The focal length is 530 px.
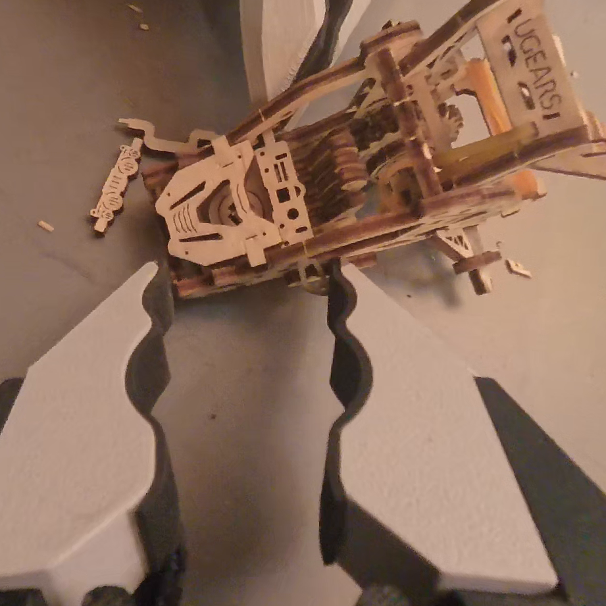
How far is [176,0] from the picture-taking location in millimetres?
180

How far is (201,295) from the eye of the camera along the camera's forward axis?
157mm

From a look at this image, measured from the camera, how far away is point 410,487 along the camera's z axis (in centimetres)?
7.4

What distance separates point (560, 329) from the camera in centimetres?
18.6

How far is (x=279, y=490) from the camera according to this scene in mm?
149

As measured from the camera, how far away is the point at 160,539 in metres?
0.071

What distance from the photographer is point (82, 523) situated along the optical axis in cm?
6.4

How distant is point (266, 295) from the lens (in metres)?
0.162
